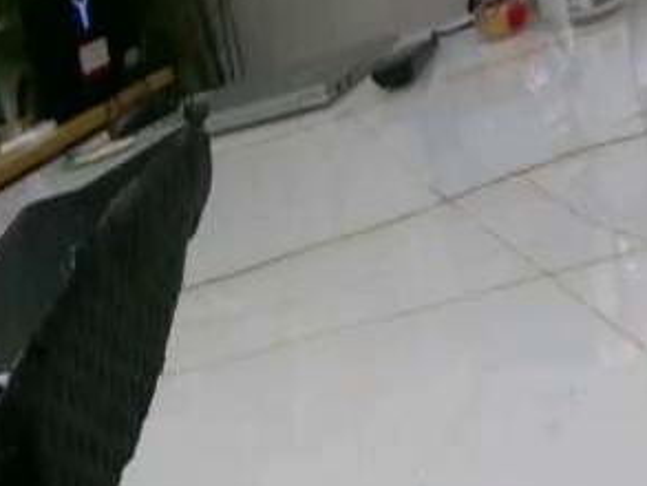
The camera is separated from the point at 54,270 by 88 millimeters.
As far as I can tell, the point at 431,473 is 265 millimeters from the camera.
The point at 252,469 lies at roughly 316 millimeters from the camera.
Between the point at 285,177 and the point at 409,297, the one that comes first in depth is the point at 409,297.
The point at 550,107 sits 517 millimeters from the camera.
